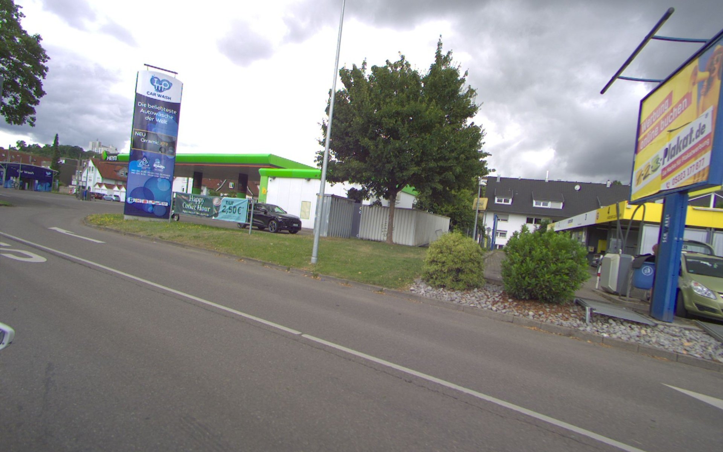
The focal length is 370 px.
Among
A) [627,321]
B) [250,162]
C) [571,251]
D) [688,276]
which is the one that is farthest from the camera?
[250,162]

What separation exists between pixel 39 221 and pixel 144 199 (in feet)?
14.1

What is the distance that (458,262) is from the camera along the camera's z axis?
8.92 m

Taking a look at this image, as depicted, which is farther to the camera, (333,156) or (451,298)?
(333,156)

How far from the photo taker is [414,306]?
795 centimetres

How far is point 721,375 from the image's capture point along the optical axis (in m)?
5.57

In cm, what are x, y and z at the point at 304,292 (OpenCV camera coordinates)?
(-127, 118, 806)

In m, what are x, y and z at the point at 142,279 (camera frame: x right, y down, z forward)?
(-4.51, 0.85, 7.58)

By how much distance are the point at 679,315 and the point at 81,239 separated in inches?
685

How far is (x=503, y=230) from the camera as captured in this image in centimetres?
6217

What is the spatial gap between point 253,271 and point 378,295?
3.63 metres

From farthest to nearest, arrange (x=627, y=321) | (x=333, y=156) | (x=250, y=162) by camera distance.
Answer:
(x=250, y=162)
(x=333, y=156)
(x=627, y=321)

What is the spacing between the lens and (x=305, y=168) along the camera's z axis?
3251 cm

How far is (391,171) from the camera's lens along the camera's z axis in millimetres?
13957

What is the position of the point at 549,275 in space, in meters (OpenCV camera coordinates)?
(3.84, 0.77, 7.63)

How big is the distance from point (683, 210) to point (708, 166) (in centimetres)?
105

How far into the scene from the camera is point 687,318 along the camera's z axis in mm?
8426

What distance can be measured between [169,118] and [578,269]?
19840mm

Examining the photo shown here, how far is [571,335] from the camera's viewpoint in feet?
22.6

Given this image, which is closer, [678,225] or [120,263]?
[678,225]

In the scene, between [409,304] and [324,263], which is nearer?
[409,304]

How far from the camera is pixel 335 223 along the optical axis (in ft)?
61.8

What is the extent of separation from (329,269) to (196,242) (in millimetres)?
5986
